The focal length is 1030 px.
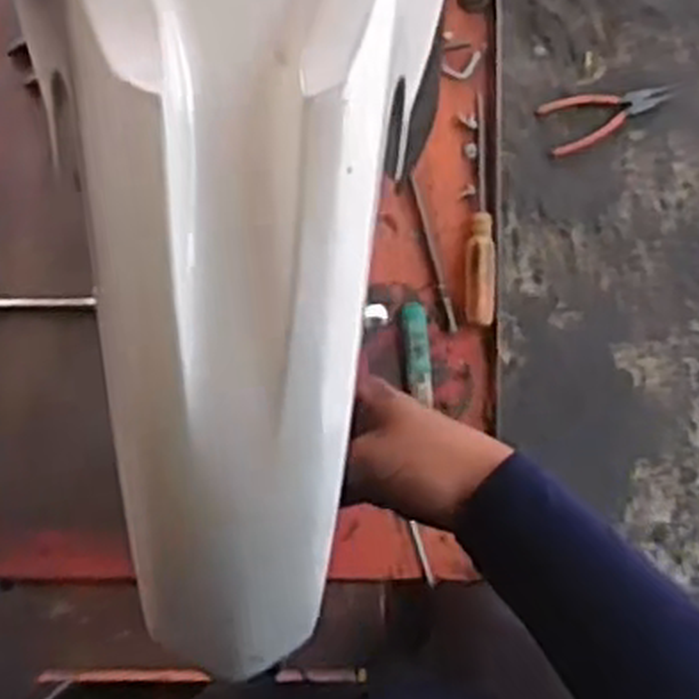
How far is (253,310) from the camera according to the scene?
0.411 m

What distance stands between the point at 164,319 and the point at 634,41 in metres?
1.321

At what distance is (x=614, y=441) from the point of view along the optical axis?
59.49 inches

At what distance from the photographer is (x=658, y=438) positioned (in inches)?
59.93

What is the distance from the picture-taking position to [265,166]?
403 millimetres

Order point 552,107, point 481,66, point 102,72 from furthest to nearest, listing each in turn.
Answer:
point 552,107 → point 481,66 → point 102,72

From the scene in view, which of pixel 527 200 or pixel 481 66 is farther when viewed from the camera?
pixel 527 200

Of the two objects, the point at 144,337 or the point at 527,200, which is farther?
the point at 527,200

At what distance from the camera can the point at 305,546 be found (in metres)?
0.456

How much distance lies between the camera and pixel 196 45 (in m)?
0.397

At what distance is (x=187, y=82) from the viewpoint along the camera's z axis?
39.5cm

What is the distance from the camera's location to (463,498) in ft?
1.776

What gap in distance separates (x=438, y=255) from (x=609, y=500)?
61.2 centimetres

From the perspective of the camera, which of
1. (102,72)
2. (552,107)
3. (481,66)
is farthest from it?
(552,107)

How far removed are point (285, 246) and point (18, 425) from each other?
0.764 meters

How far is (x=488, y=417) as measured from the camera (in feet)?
3.507

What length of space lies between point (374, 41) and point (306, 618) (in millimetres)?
260

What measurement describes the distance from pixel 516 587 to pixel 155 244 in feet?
0.908

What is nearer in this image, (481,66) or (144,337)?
(144,337)

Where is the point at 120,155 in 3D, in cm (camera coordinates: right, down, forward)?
(-8.9, -7.5, 39.5)

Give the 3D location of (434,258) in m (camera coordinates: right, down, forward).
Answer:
(0.088, -0.094, 1.060)

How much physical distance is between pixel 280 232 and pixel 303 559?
15.1 cm

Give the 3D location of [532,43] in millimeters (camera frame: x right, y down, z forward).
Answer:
(277, -462, 1549)
